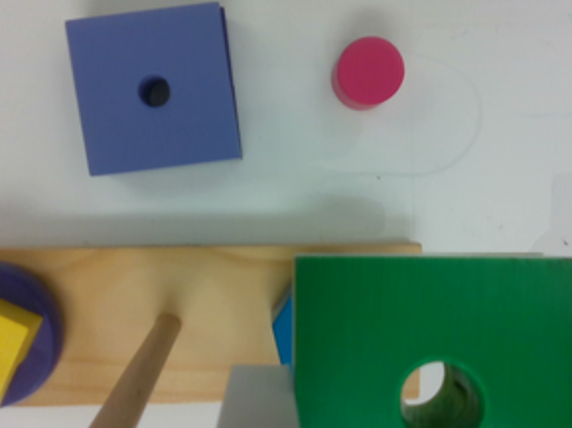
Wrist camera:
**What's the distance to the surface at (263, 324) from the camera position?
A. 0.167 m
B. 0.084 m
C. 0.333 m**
C

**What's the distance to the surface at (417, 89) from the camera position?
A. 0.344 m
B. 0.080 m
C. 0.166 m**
A

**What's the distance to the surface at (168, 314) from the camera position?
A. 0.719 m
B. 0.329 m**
B

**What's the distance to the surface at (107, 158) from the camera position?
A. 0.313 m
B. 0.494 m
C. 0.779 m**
A

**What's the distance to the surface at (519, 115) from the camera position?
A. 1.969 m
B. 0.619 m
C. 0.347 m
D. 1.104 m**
C

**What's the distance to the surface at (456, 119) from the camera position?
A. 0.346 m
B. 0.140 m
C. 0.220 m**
A

